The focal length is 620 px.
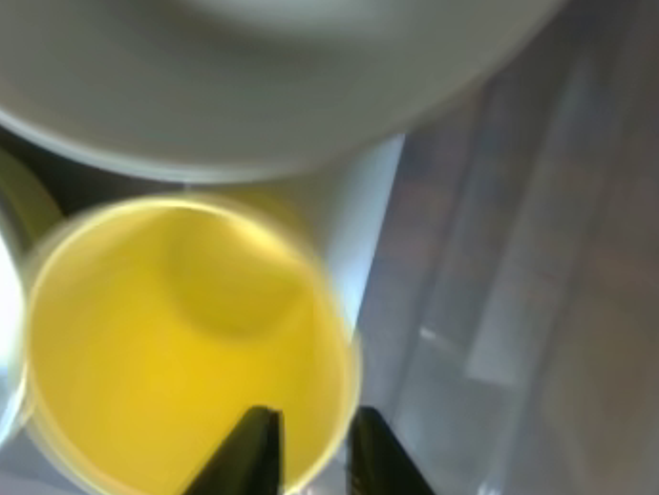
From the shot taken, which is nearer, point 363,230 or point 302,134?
point 302,134

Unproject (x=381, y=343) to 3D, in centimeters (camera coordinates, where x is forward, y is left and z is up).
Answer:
(23.0, -1.9, -3.5)

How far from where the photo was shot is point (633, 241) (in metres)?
0.222

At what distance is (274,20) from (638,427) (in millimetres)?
195

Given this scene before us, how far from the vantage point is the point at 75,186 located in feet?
0.716

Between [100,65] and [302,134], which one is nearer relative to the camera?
[302,134]

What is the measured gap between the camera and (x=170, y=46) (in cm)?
17.8

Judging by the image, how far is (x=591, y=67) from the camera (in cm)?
21.2

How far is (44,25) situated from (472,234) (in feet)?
0.495

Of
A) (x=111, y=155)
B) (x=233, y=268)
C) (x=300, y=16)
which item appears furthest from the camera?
(x=233, y=268)

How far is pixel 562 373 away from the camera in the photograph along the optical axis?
0.231 metres

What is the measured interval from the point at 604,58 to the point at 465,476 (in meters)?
0.160

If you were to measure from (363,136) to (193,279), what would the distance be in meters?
0.109

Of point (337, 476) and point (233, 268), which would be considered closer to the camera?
point (233, 268)

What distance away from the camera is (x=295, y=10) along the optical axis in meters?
0.188

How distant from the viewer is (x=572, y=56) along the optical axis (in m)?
0.211

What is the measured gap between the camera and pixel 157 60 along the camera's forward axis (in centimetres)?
17.0

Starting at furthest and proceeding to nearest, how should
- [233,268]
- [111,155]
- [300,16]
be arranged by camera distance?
[233,268]
[300,16]
[111,155]

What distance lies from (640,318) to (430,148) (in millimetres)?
98

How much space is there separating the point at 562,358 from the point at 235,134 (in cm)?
15.5

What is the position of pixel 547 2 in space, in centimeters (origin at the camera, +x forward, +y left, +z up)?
(11.5, -4.0, 4.6)

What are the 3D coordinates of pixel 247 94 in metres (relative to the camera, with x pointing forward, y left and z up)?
(0.164, 0.022, 0.041)

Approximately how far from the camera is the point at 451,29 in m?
0.145
